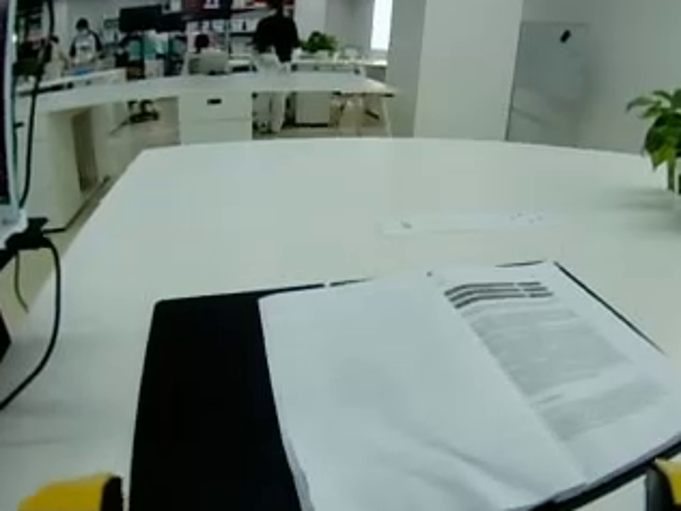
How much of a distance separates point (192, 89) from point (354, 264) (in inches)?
82.53

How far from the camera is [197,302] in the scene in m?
0.454

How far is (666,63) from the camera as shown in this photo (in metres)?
2.140

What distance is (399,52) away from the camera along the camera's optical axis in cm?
296.7

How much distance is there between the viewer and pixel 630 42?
2.399m

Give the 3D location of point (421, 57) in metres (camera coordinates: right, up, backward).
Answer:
(0.496, 1.281, -2.693)

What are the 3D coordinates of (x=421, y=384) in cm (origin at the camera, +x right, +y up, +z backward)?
(6.3, -10.3, -34.6)

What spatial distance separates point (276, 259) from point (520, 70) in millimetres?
3693

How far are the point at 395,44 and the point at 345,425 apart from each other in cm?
318.5

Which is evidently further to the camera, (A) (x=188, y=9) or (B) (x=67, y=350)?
(A) (x=188, y=9)

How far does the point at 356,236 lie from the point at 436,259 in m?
0.116

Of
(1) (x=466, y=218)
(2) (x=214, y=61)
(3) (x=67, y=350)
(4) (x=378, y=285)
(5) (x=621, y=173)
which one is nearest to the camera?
(3) (x=67, y=350)

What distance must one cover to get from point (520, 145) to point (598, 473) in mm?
1163

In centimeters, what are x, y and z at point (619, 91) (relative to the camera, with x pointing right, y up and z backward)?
(190.3, 116.8, -256.9)

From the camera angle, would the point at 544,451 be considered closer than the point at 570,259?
Yes

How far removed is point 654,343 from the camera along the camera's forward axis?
0.393m

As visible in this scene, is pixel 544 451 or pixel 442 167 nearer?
pixel 544 451

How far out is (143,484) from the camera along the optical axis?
25.6cm

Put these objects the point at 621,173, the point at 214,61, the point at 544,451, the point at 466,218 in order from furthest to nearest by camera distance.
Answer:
1. the point at 214,61
2. the point at 621,173
3. the point at 466,218
4. the point at 544,451

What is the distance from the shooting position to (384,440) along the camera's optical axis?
0.296 m

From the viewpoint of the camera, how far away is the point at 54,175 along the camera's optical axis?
86.18 inches

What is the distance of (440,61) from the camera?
2.727 m

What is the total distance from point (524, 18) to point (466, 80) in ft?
4.423
